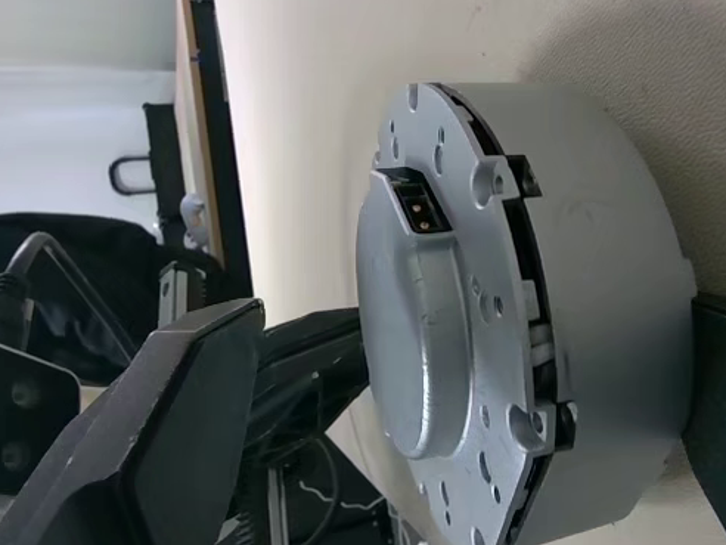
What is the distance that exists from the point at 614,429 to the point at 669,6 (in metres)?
0.07

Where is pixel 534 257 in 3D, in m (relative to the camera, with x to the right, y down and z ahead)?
(0.024, -0.002, 0.079)

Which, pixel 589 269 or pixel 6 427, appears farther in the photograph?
pixel 6 427

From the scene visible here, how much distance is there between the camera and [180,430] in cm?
6.9

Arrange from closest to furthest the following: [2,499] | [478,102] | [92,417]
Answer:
[92,417] < [478,102] < [2,499]

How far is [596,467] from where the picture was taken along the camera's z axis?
0.279ft

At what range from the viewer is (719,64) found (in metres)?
0.08

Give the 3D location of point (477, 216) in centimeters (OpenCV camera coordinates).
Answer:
(1.7, -0.8, 8.5)

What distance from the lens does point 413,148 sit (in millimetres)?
108

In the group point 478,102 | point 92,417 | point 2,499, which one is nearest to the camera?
point 92,417

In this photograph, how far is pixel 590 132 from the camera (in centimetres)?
8.9

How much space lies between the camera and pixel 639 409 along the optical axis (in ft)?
0.27

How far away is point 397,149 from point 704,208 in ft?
0.18

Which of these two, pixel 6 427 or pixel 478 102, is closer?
pixel 478 102

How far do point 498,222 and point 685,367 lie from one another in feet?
0.11

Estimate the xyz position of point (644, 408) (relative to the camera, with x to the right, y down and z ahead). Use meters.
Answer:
(0.040, 0.019, 0.082)

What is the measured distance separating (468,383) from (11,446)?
13.0 cm

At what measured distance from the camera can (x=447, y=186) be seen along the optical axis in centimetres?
9.5

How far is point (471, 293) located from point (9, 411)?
0.14 metres

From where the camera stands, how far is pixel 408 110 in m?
0.11

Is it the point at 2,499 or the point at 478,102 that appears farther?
the point at 2,499

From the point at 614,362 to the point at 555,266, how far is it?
0.02 meters

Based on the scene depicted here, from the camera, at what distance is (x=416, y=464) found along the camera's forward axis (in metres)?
0.12
